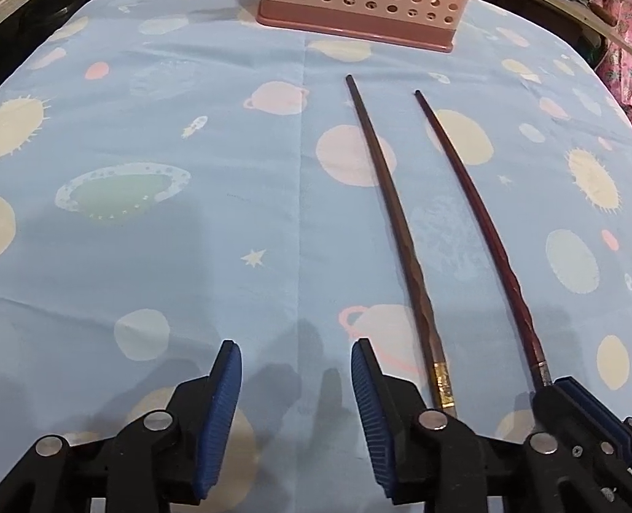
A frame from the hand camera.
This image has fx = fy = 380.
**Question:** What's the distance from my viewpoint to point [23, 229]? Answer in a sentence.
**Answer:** Point [23, 229] has a depth from the camera of 0.155m.

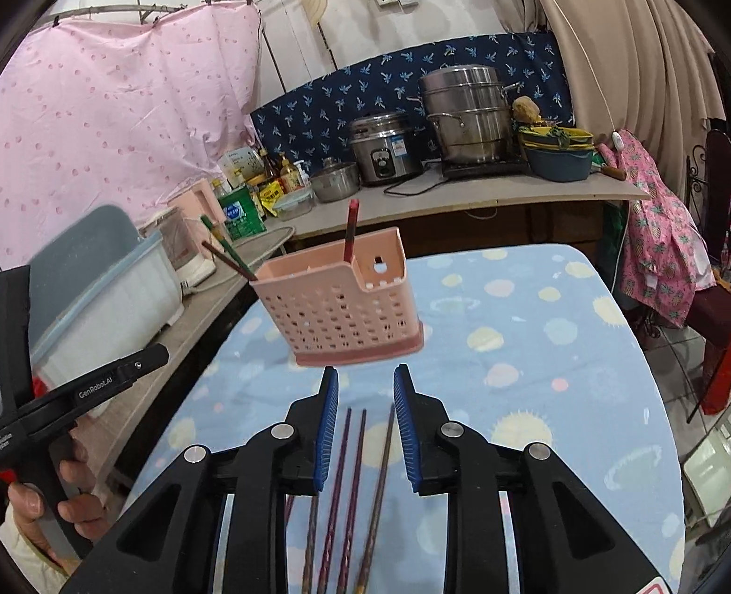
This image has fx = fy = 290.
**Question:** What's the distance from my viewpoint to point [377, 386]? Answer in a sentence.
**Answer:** Point [377, 386] has a depth from the camera of 0.336m.

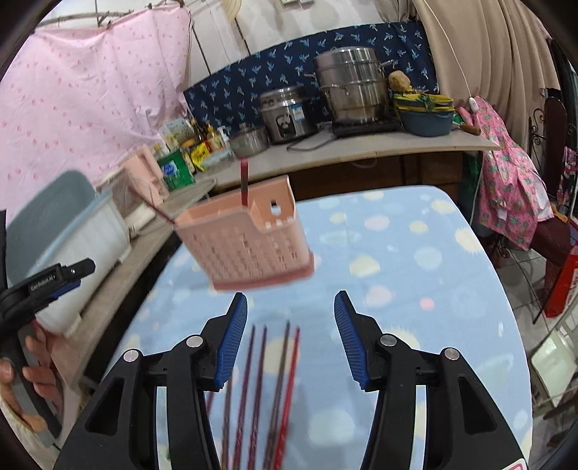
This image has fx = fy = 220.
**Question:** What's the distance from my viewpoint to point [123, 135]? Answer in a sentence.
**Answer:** Point [123, 135] has a depth from the camera of 0.703m.

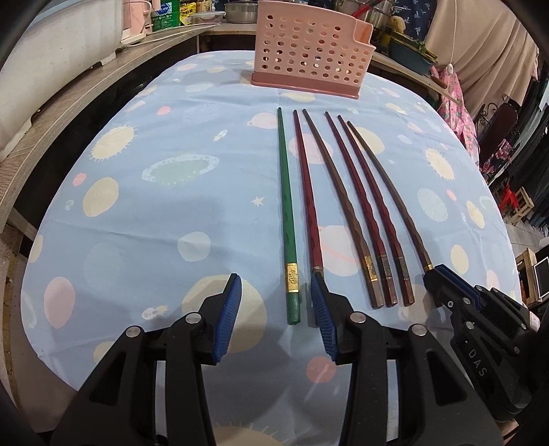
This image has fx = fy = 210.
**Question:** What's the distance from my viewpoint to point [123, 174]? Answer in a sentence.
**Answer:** Point [123, 174] has a depth from the camera of 0.167m.

